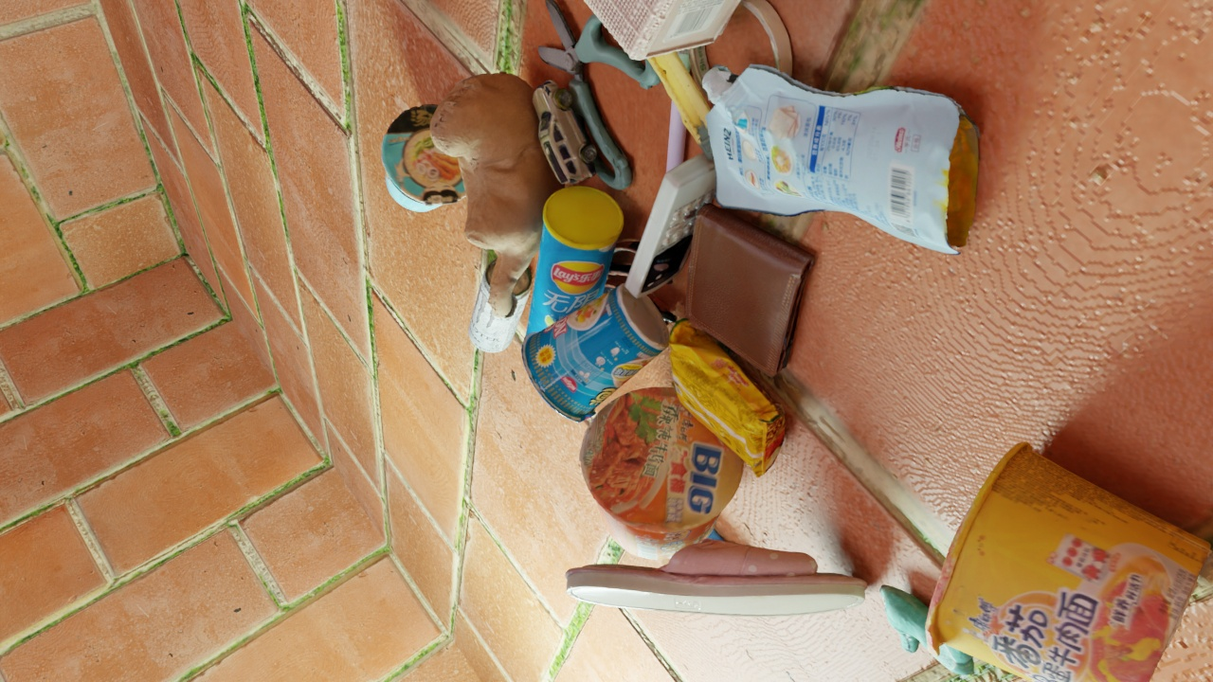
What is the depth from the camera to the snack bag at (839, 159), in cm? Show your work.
Edges: (707, 126), (977, 180)
Physical span across the line of sight ≈ 17.5 cm
Apparent span = √((977 - 707)² + (180 - 126)²) = 275 px
Focal length ≈ 870 px
Distance = focal length · physical span / apparent span = 870 · 17.5 / 275 = 55.4 cm
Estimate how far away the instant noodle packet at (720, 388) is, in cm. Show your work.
Edges: (669, 336), (778, 450)
Physical span across the line of sight ≈ 13.9 cm
Apparent span = √((778 - 669)² + (450 - 336)²) = 158 px
Distance = focal length · physical span / apparent span = 870 · 13.9 / 158 = 76.5 cm
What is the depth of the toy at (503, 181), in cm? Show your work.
Edges: (440, 103), (511, 308)
Physical span across the line of sight ≈ 20.3 cm
Apparent span = √((511 - 440)² + (308 - 103)²) = 217 px
Distance = focal length · physical span / apparent span = 870 · 20.3 / 217 = 81.4 cm
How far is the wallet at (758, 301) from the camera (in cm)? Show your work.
Edges: (704, 206), (775, 375)
Physical span across the line of sight ≈ 14.5 cm
Apparent span = √((775 - 704)² + (375 - 206)²) = 183 px
Distance = focal length · physical span / apparent span = 870 · 14.5 / 183 = 68.9 cm
